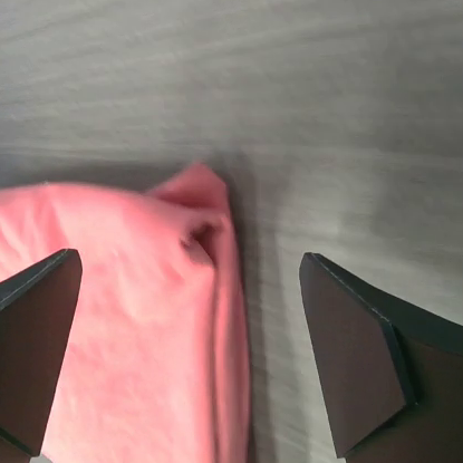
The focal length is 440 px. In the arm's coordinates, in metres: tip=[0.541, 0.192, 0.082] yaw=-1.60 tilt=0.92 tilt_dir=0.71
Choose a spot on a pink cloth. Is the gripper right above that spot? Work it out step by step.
Pink cloth: pixel (151, 403)
Where the gripper would land: (266, 230)
Offset right in the picture ≈ -0.050 m
Offset up in the picture ≈ -0.099 m
Picture right, in the arm's axes = (cos(yaw), sin(yaw)) = (cos(-1.60), sin(-1.60)) = (-0.029, -1.000)
Picture up, in the arm's axes = (-sin(yaw), cos(yaw)) = (1.000, -0.029)
Move = offset right × picture right + offset up × picture up = -0.050 × (-0.029, -1.000) + (-0.099) × (1.000, -0.029) = (-0.098, 0.053) m
New position = tip + move = (0.541, 0.192) + (-0.098, 0.053) = (0.443, 0.245) m
Distance to move = √((-0.098)² + 0.053²) = 0.111 m
Lined up (within 0.02 m)? 0.111 ≥ 0.02, so no
